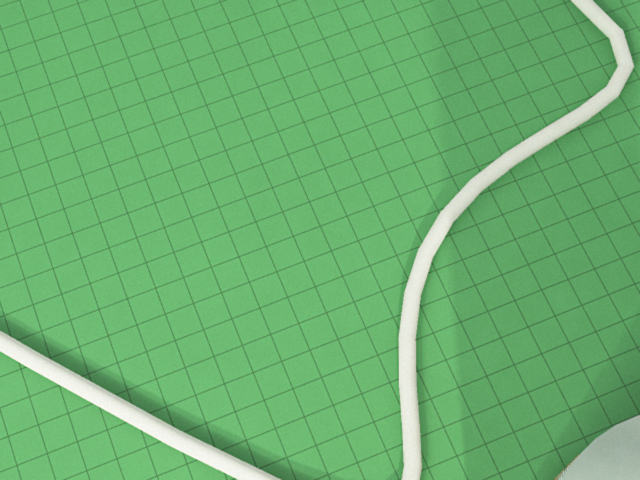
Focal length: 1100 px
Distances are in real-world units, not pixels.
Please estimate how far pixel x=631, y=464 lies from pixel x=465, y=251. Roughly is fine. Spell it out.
One hundred sixty millimetres.
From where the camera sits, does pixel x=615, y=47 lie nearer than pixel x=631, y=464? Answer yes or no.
No.
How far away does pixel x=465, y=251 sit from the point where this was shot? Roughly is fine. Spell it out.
Three hundred fifty-five millimetres.
